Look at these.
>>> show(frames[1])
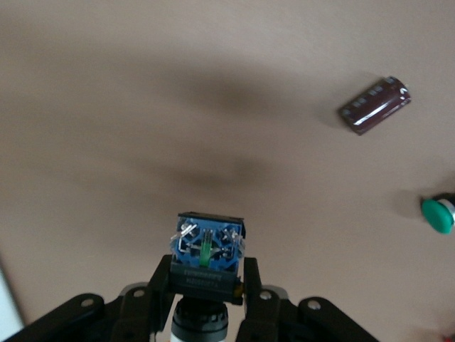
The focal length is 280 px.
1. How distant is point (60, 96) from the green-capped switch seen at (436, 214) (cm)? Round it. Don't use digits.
forty-one centimetres
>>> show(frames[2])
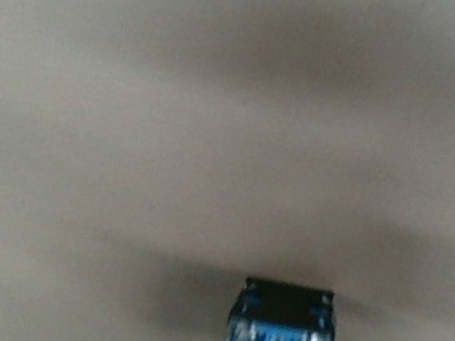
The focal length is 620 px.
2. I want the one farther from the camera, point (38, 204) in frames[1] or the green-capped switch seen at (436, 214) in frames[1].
point (38, 204) in frames[1]
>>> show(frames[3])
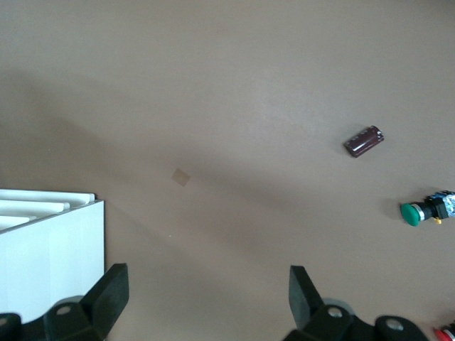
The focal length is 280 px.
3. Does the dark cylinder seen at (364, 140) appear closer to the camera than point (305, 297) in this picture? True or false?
false
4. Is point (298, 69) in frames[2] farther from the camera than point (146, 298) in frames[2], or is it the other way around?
point (146, 298) in frames[2]
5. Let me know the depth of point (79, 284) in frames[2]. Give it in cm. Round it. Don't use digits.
twenty-four centimetres
